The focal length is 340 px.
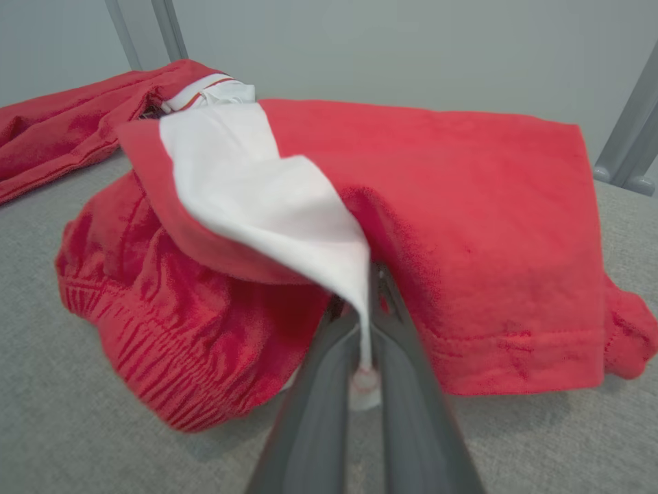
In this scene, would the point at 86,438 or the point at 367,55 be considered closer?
the point at 86,438

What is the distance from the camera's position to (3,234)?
23.1 cm

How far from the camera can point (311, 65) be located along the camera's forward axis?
0.708m

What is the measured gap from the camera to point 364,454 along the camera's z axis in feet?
0.399

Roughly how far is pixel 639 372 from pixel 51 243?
1.030 feet

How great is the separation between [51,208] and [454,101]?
0.589 meters

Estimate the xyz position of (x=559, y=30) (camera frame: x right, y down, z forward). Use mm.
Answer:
(326, -307, 441)

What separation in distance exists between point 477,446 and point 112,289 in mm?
157

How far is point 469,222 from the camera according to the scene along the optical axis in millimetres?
99

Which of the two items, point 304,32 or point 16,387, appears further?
point 304,32

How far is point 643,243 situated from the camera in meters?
0.196

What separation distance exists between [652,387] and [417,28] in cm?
59.8

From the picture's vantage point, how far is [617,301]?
0.400ft

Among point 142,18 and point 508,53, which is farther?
point 142,18

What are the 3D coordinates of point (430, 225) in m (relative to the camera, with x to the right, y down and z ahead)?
(0.028, -0.006, 0.092)

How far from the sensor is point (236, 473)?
12.2 cm

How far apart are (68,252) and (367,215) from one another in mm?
133

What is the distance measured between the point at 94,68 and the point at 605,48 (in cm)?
97.5

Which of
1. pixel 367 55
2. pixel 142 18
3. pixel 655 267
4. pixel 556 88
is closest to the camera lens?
pixel 655 267

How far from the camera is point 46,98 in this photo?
0.283 metres

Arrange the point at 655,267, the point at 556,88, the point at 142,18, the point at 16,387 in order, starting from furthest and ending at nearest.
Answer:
1. the point at 142,18
2. the point at 556,88
3. the point at 655,267
4. the point at 16,387

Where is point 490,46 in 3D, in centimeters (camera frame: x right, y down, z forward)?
(25.3, -31.4, 50.2)

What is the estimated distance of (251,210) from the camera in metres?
0.087
